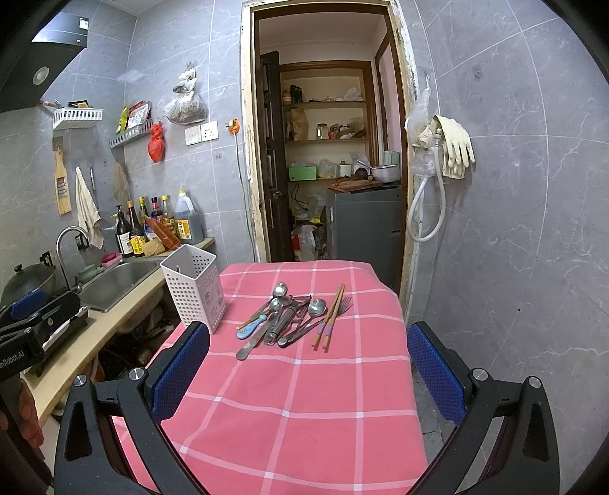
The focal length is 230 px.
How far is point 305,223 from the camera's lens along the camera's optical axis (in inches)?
87.53

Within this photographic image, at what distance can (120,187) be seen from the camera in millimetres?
918

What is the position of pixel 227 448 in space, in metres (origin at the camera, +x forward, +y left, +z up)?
(0.205, 0.097, -0.237)

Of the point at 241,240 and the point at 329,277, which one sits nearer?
the point at 329,277

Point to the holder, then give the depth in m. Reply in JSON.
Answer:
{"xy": [194, 286], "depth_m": 0.402}

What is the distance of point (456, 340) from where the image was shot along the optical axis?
0.764 m

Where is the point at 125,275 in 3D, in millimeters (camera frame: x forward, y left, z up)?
(857, 842, -91)

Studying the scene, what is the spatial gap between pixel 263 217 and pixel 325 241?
1.051 m

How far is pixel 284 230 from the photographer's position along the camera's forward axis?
1859 mm

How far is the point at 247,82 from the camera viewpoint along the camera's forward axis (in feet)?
2.618

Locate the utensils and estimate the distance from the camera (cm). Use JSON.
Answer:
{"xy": [286, 316], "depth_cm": 48.6}

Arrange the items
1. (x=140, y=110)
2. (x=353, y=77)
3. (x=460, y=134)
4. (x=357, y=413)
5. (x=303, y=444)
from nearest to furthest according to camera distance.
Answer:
(x=303, y=444), (x=357, y=413), (x=460, y=134), (x=140, y=110), (x=353, y=77)

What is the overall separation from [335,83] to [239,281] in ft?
7.250

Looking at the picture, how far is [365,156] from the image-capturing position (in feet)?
6.370

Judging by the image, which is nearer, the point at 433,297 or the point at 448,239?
the point at 448,239

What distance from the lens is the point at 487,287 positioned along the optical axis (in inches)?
23.37

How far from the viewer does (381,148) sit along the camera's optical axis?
1916mm

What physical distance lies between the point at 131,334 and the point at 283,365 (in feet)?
2.721

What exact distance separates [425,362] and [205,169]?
109.8 cm
